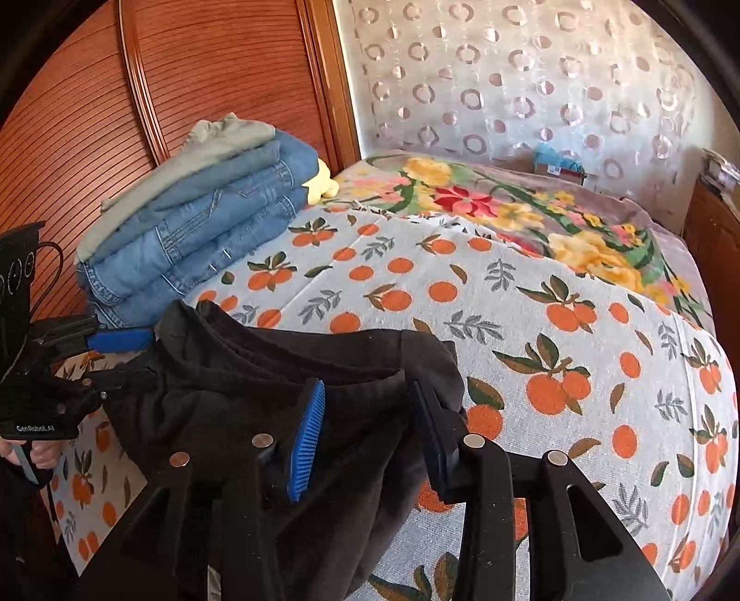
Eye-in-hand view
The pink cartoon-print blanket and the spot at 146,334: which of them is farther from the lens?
Pink cartoon-print blanket not found
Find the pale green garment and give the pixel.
217,143
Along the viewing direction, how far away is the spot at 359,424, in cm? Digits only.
11.7
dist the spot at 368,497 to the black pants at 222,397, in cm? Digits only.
8.8
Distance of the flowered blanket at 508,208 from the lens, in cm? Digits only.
77.0
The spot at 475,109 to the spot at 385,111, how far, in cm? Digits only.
63.4
